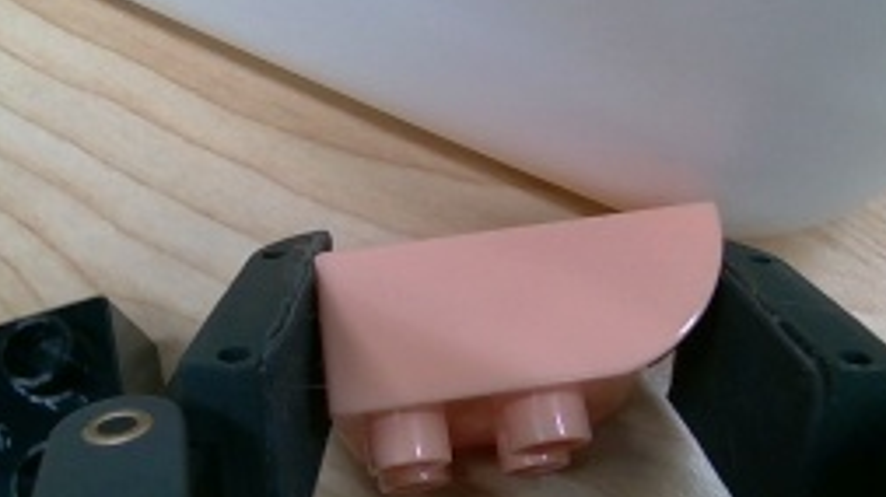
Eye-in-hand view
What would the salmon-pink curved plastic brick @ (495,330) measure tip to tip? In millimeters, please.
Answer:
38 mm
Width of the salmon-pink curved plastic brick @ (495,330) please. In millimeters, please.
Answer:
27 mm
